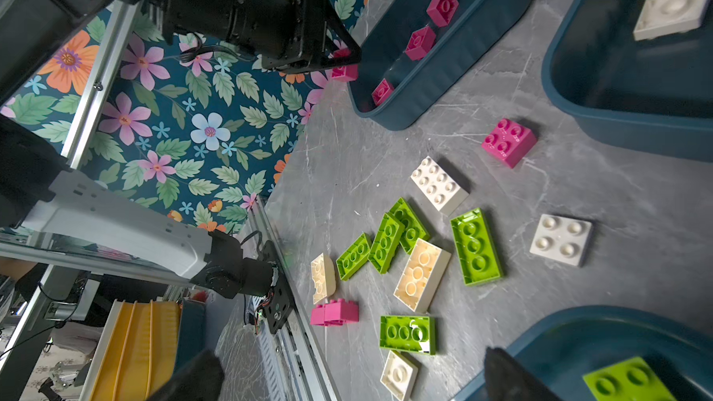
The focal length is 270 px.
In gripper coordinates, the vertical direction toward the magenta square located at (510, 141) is up.
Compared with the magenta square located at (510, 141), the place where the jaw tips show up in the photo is lower.
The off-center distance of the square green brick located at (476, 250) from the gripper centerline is 12.2 centimetres to the right.
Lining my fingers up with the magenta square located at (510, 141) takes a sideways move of 15.2 centimetres to the right.
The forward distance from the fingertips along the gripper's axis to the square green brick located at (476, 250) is 14.4 centimetres.
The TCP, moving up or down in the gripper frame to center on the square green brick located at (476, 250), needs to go 5.6 centimetres down.
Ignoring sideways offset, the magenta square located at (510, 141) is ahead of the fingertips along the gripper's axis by 18.2 centimetres.
